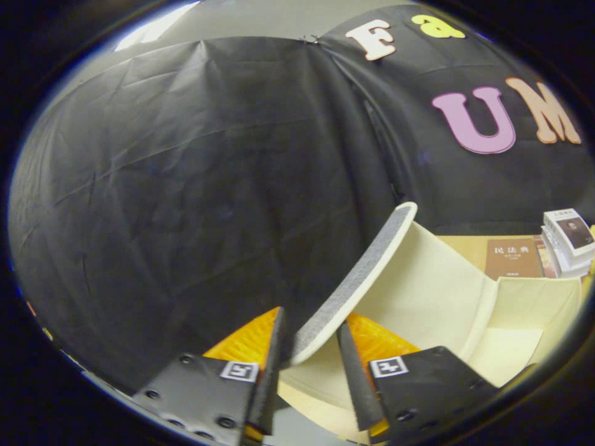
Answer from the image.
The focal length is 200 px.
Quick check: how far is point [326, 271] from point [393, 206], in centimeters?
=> My estimate is 45.2 cm.
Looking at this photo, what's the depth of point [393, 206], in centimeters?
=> Roughly 82.5 cm.
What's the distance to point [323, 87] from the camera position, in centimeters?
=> 72.7 cm or so.
